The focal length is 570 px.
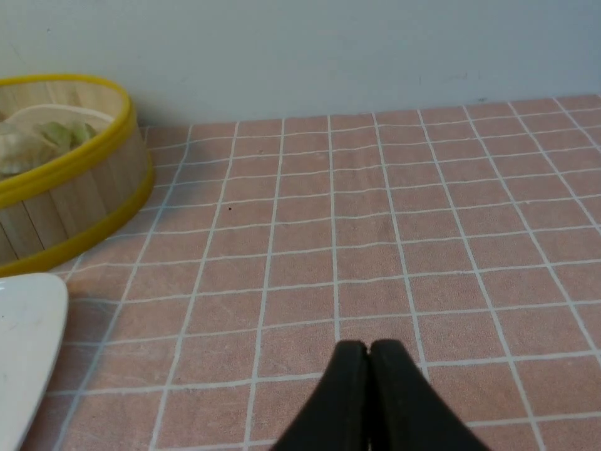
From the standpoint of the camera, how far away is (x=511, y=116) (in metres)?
0.539

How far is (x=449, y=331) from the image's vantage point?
32.2 cm

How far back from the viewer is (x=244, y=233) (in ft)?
1.388

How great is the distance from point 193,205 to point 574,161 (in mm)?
317

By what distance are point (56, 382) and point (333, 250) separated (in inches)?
7.36

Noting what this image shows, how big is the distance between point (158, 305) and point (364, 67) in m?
0.328

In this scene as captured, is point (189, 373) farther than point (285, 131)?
No

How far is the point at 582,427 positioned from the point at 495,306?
88 mm

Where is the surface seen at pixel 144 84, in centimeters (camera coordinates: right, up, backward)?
(-15.6, 14.1, -58.4)

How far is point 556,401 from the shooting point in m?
0.277

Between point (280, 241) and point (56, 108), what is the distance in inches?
11.62

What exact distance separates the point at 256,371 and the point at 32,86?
40.0 centimetres

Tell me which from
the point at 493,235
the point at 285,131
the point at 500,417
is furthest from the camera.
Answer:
the point at 285,131

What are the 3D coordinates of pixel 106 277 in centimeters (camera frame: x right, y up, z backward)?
(-13.2, -3.5, -39.6)

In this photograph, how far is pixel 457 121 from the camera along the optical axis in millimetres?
542

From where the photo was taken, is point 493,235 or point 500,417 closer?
point 500,417

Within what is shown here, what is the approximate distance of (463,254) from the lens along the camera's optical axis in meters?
0.379

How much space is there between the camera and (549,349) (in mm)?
303

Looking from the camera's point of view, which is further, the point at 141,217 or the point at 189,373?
the point at 141,217

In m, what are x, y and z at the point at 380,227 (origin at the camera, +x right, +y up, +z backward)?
(0.059, -0.001, -0.414)

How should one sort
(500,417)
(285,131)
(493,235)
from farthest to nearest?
(285,131), (493,235), (500,417)

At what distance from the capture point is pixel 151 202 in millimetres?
472

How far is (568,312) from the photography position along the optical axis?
32.4cm
